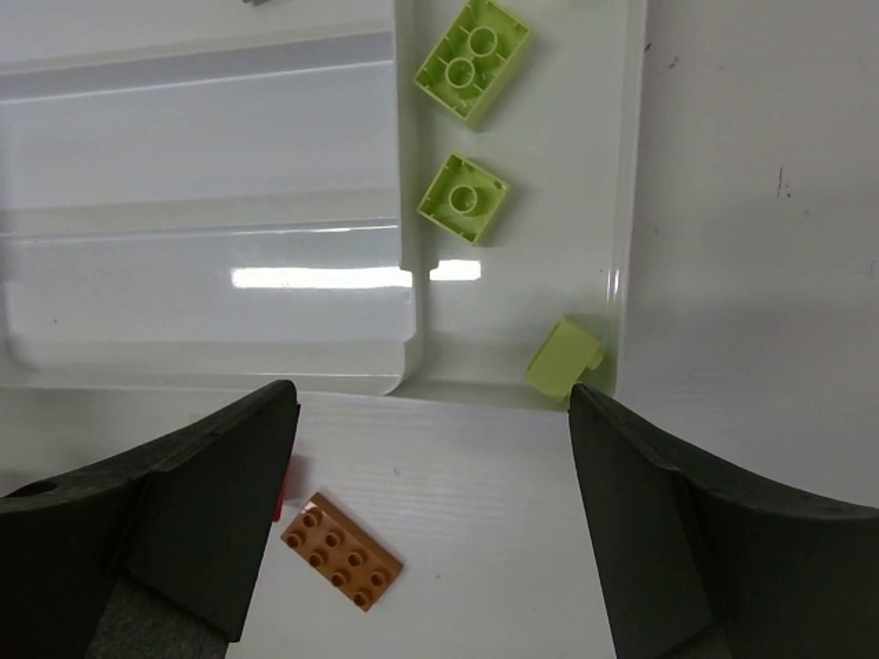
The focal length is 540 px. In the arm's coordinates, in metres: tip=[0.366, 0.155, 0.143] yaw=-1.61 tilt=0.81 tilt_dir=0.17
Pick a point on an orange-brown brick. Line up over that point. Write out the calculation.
Orange-brown brick: at (322, 534)
Spot straight below the gripper: (495, 344)
Offset right in the image ≈ -0.094 m
Offset up in the image ≈ -0.106 m
Image right, in the arm's axes = (cos(yaw), sin(yaw)) = (cos(-1.61), sin(-1.61)) = (-0.039, -0.999)
Image up, in the arm's axes = (-sin(yaw), cos(yaw)) = (0.999, -0.039)
Move = offset right × image right + offset up × image up = -0.094 × (-0.039, -0.999) + (-0.106) × (0.999, -0.039) = (-0.102, 0.098) m
Goal = tip + move = (0.366, 0.155) + (-0.102, 0.098) = (0.264, 0.253) m
Length of the move = √((-0.102)² + 0.098²) = 0.141 m
Already lined up (within 0.02 m)? 0.141 ≥ 0.02, so no
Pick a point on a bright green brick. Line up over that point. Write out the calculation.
Bright green brick: at (471, 65)
Spot straight below the gripper: (495, 344)
Offset right in the image ≈ -0.007 m
Offset up in the image ≈ 0.127 m
Image right, in the arm's axes = (cos(yaw), sin(yaw)) = (cos(-1.61), sin(-1.61)) = (-0.039, -0.999)
Image up, in the arm's axes = (-sin(yaw), cos(yaw)) = (0.999, -0.039)
Move = offset right × image right + offset up × image up = -0.007 × (-0.039, -0.999) + 0.127 × (0.999, -0.039) = (0.127, 0.002) m
Goal = tip + move = (0.366, 0.155) + (0.127, 0.002) = (0.493, 0.157) m
Length of the move = √(0.127² + 0.002²) = 0.127 m
Already lined up (within 0.02 m)? 0.127 ≥ 0.02, so no
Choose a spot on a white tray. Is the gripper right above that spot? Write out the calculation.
White tray: at (217, 170)
Spot straight below the gripper: (495, 344)
Offset right in the image ≈ -0.149 m
Offset up in the image ≈ 0.091 m
Image right, in the arm's axes = (cos(yaw), sin(yaw)) = (cos(-1.61), sin(-1.61)) = (-0.039, -0.999)
Image up, in the arm's axes = (-sin(yaw), cos(yaw)) = (0.999, -0.039)
Move = offset right × image right + offset up × image up = -0.149 × (-0.039, -0.999) + 0.091 × (0.999, -0.039) = (0.097, 0.145) m
Goal = tip + move = (0.366, 0.155) + (0.097, 0.145) = (0.463, 0.300) m
Length of the move = √(0.097² + 0.145²) = 0.174 m
Lined up (within 0.02 m)? 0.174 ≥ 0.02, so no
